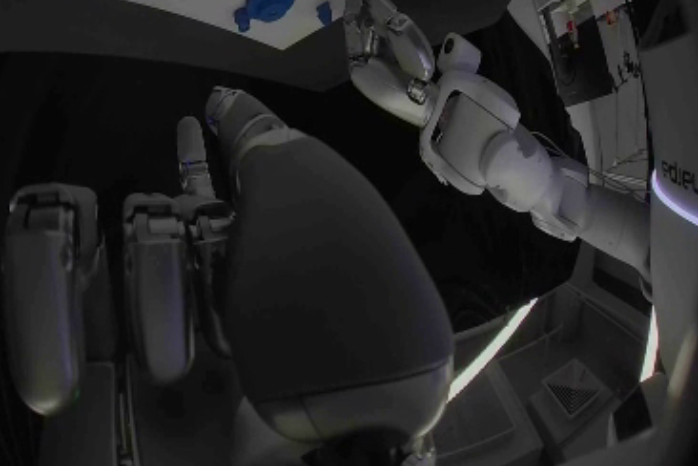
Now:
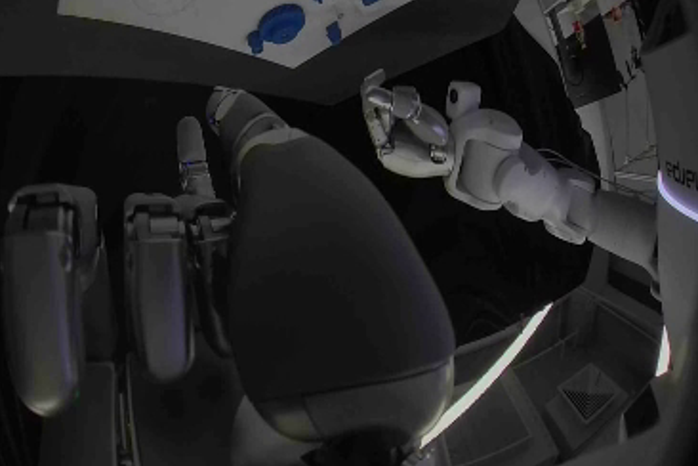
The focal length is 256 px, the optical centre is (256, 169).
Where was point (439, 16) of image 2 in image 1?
[433, 2]
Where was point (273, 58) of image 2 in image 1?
[261, 37]
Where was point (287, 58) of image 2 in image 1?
[275, 38]
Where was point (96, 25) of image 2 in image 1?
out of view
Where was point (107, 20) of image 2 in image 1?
out of view
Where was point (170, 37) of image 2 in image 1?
[153, 11]
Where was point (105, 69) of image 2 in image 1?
[86, 45]
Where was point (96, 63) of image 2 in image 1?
[76, 39]
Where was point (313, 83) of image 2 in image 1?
[302, 66]
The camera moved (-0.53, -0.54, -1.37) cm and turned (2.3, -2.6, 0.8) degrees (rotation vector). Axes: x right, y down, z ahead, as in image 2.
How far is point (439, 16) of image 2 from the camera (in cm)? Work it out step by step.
Match in image 1: (433, 2)
Lens distortion: too large to triangulate
Estimated depth ≈ 37.9 cm
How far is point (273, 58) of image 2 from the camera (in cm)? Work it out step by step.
Match in image 1: (261, 37)
Lens distortion: too large to triangulate
Estimated depth ≈ 41.9 cm
